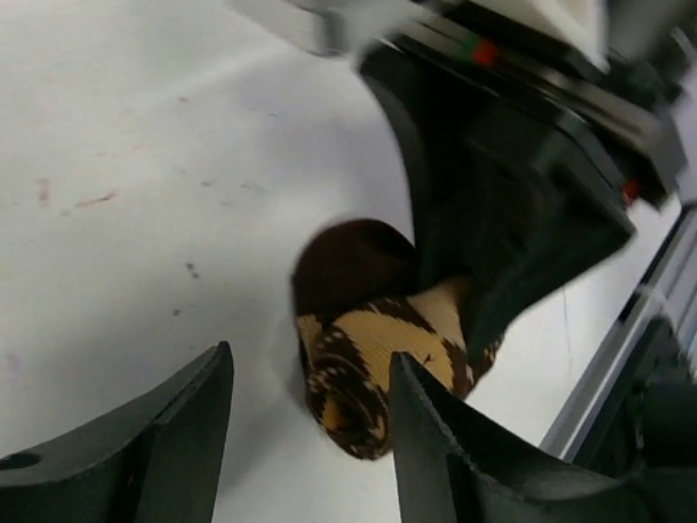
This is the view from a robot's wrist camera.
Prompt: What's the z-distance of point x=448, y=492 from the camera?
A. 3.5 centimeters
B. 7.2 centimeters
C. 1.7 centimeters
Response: B

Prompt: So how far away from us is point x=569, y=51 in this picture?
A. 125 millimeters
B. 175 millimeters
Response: A

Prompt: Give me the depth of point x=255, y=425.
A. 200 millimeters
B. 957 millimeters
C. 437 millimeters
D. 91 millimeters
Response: A

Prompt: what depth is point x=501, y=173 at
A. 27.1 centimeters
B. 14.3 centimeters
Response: B

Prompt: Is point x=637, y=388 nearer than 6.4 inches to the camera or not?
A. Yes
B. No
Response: B

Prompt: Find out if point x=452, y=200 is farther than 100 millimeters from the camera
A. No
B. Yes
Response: B

